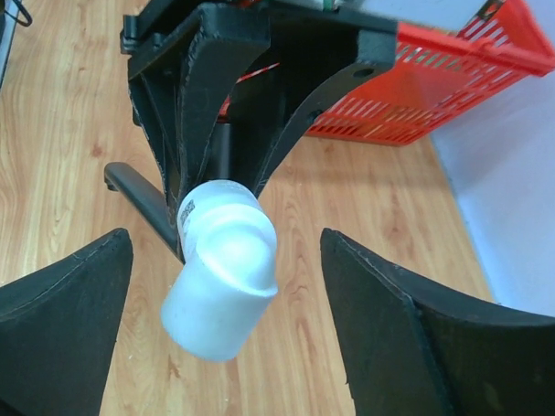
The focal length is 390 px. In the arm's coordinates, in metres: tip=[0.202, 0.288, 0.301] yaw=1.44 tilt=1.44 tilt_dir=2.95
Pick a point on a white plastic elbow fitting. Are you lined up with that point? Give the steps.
White plastic elbow fitting: pixel (221, 294)
Spot straight below the gripper: (214, 241)
Gap right in the image ≈ -0.002 m
Gap up in the image ≈ -0.024 m
Image right, in the arm's axes = (cos(yaw), sin(yaw)) = (cos(1.44), sin(1.44)) = (0.130, 0.991)
Image up, in the arm's axes = (-sin(yaw), cos(yaw)) = (-0.991, 0.130)
Move = gap right × image right + gap up × image up = -0.002 × (0.130, 0.991) + (-0.024) × (-0.991, 0.130) = (0.024, -0.005) m
Goal = tip + move = (0.202, 0.288) + (0.024, -0.005) = (0.226, 0.283) m
Distance to move = √(0.024² + (-0.005)²) = 0.025 m
Lined up (within 0.02 m)? 0.025 ≥ 0.02, so no
